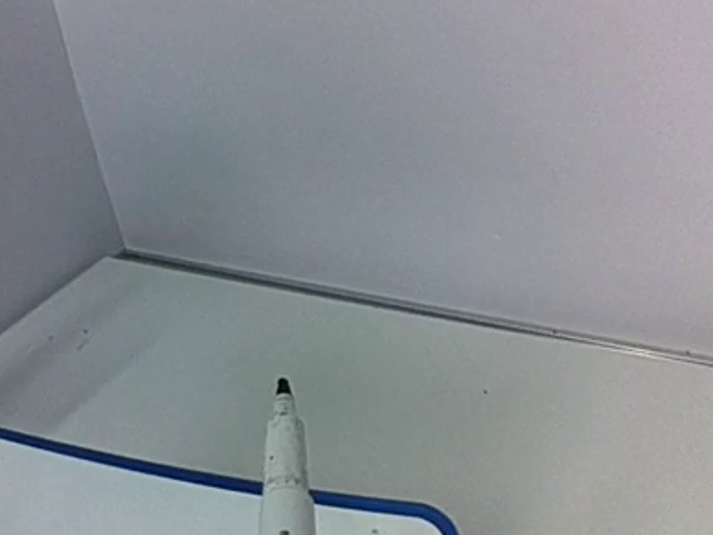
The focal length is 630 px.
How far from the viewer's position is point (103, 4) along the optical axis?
2.474ft

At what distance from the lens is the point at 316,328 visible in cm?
72.3

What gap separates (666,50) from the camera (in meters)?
0.490

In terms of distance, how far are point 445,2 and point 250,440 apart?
0.453m

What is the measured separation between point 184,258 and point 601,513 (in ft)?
2.305

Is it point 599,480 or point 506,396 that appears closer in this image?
point 599,480

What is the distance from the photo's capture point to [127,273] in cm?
88.9

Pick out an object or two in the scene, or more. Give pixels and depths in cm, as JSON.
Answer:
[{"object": "white marker", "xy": [283, 469], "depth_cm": 11.2}]

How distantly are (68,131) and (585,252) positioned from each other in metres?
0.733

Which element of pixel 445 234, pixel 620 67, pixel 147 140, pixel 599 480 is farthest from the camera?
pixel 147 140

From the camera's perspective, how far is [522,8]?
532 mm

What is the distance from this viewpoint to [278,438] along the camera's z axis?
0.121 m

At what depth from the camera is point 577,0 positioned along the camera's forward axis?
0.506 meters

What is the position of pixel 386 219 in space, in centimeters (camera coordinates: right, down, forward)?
(3.5, -5.5, 73.0)

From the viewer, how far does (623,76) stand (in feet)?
1.712

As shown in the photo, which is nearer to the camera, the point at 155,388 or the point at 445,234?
the point at 155,388

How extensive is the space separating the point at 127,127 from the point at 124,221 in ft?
0.589

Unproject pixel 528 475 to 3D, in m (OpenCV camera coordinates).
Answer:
(0.147, 0.173, 0.502)
